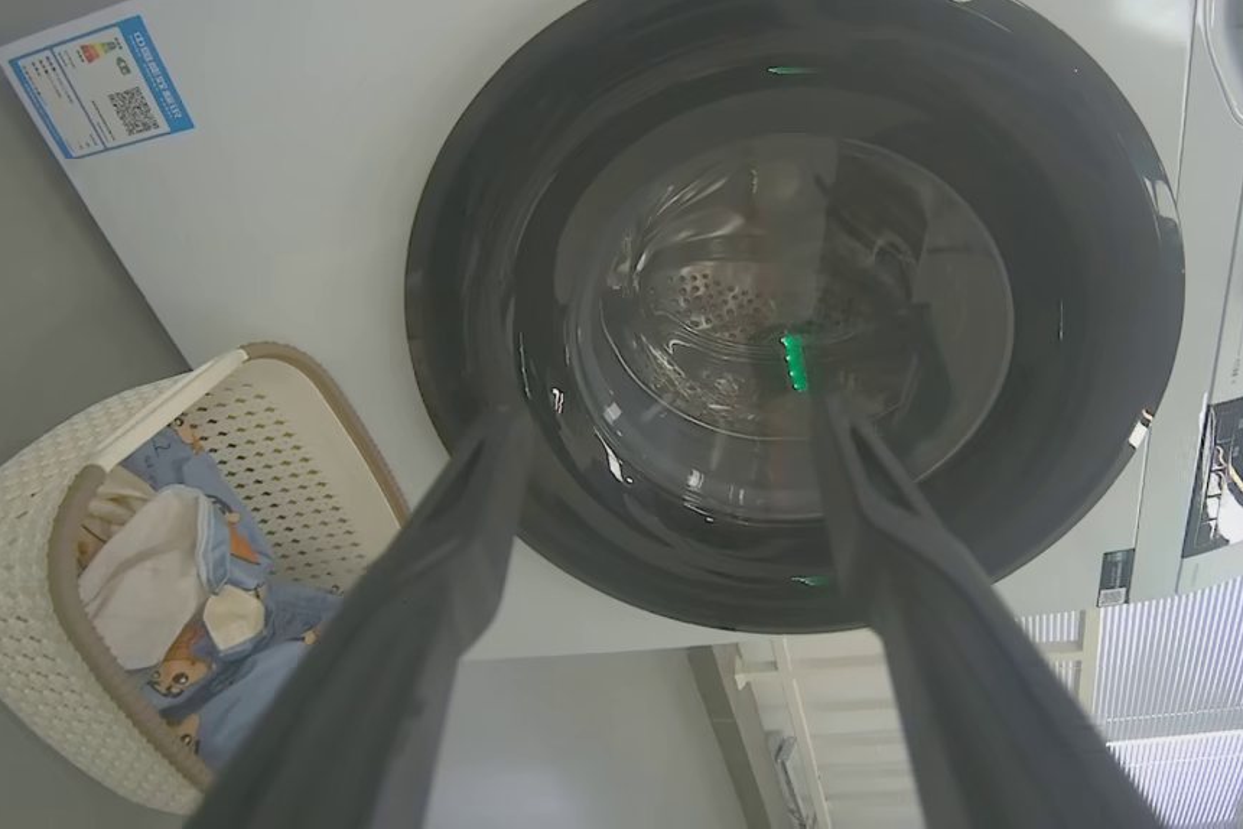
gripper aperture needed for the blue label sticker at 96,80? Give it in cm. 6.9 cm
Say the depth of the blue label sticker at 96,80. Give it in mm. 435 mm
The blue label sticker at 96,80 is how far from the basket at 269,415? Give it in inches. 9.8 in
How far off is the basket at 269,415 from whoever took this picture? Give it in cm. 53.0 cm
